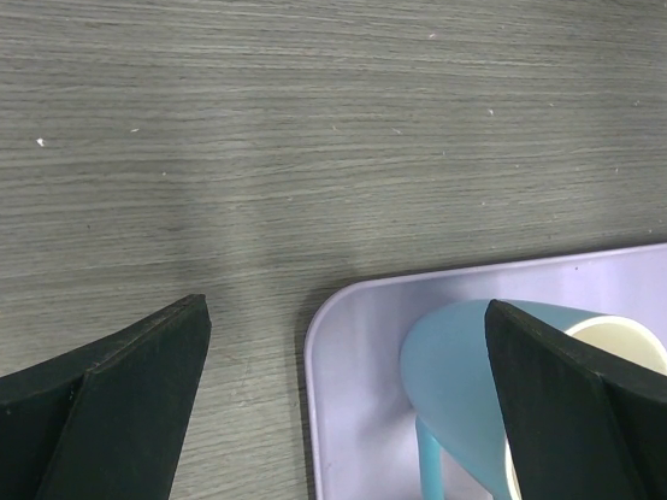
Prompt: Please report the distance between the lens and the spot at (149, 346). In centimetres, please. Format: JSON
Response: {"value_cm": 10.6}

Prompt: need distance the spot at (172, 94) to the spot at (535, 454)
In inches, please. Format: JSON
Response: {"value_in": 7.8}

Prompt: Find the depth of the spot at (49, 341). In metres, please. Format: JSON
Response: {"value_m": 0.202}

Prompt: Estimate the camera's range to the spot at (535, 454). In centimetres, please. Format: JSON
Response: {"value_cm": 10.7}

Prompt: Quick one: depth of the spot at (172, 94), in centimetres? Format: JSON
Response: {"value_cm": 21.4}

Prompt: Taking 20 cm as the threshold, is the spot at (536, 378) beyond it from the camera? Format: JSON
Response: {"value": false}

